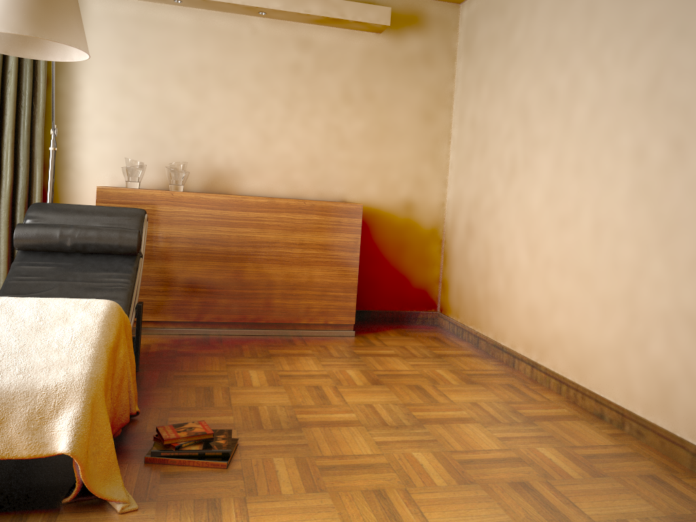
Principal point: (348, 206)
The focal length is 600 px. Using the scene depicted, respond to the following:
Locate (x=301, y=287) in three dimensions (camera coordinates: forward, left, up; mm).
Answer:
(3945, 306, -531)

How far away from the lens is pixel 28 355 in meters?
1.76

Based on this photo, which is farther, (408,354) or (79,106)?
(79,106)

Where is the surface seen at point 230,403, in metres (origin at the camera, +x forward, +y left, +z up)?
(2.63, 0.52, -0.86)

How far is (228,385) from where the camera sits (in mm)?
2865

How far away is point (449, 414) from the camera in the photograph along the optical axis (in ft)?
8.81

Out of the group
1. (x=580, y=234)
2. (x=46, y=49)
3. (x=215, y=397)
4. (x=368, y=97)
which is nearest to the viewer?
(x=46, y=49)

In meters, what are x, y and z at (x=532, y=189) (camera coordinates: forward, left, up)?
(3.47, -1.07, 0.10)

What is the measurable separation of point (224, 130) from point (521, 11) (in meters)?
2.12

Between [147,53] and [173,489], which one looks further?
[147,53]

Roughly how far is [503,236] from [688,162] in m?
1.48

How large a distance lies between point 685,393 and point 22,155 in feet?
12.1

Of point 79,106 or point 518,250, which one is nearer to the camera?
point 518,250

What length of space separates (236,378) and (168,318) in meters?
0.96

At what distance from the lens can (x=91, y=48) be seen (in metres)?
4.00

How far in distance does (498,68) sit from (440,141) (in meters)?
0.82

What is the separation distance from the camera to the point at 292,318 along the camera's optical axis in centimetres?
394

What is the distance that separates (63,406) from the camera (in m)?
1.66

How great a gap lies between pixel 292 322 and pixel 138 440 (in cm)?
180

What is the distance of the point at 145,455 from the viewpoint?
208 centimetres

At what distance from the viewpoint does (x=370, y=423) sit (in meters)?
2.51

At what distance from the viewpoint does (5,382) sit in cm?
166

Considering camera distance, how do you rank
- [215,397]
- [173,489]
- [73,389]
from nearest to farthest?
[73,389] < [173,489] < [215,397]
